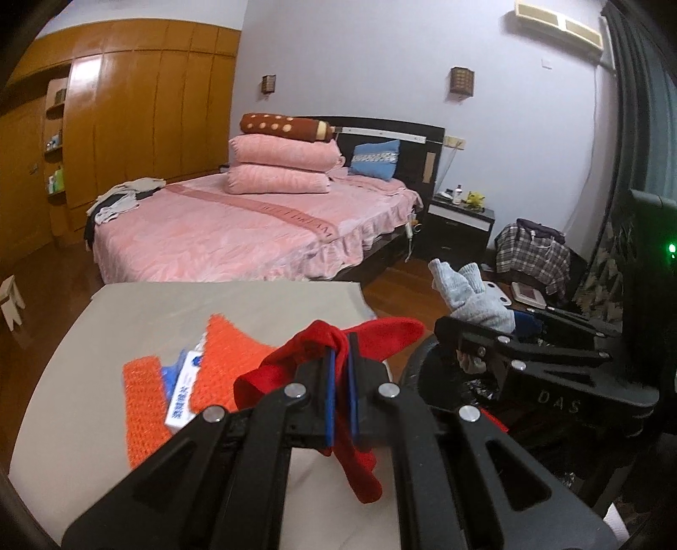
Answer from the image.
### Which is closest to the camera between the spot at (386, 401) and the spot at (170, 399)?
the spot at (386, 401)

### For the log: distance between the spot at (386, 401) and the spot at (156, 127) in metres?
approx. 3.43 metres

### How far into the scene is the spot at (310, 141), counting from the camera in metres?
approx. 1.30 metres

